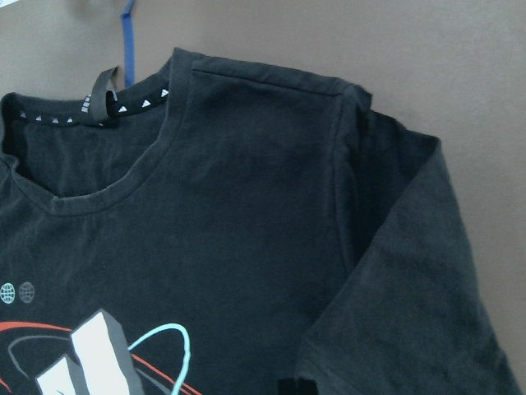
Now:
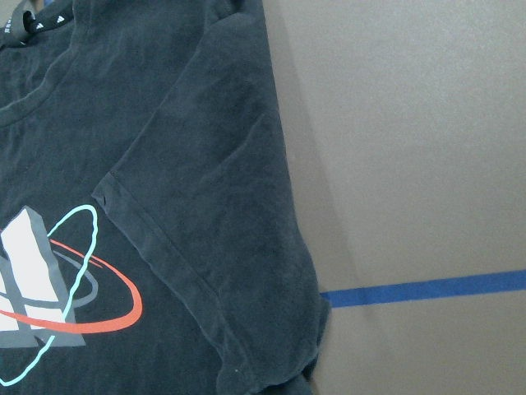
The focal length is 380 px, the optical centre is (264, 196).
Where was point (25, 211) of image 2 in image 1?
[100, 315]
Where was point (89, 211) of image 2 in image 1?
[180, 331]
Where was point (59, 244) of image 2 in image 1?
[143, 362]
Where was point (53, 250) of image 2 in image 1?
[135, 367]
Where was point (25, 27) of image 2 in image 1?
[107, 109]
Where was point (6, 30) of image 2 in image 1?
[84, 109]
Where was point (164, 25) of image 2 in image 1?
[275, 136]
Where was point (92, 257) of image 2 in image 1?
[184, 385]
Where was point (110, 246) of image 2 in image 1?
[205, 377]
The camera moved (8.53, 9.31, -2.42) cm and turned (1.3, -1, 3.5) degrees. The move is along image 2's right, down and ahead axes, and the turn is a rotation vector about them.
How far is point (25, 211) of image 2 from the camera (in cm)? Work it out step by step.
Match in image 1: (100, 315)
Lens distortion: small
With the camera's turn undone = (100, 315) rotated by (-1.3, 1, -3.5) degrees = (114, 333)
Parallax in y = 333 − 211 = 122 px
Pixels from centre = 333 − 196 = 137 px
Depth = (focal length × move down − pixels from centre × move ahead) ÷ parallax = (380 × 9.31 − 137 × (-2.42)) ÷ 122 = (3537.8 − (-331.54)) ÷ 122 = 3869.34 ÷ 122 = 31.7 cm
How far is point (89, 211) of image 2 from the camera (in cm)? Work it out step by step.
Match in image 1: (180, 331)
Lens distortion: small
With the camera's turn undone = (180, 331) rotated by (-1.3, 1, -3.5) degrees = (195, 345)
Parallax in y = 345 − 211 = 134 px
Pixels from centre = 345 − 196 = 149 px
Depth = (focal length × move down − pixels from centre × move ahead) ÷ parallax = (380 × 9.31 − 149 × (-2.42)) ÷ 134 = (3537.8 − (-360.58)) ÷ 134 = 3898.38 ÷ 134 = 29.1 cm
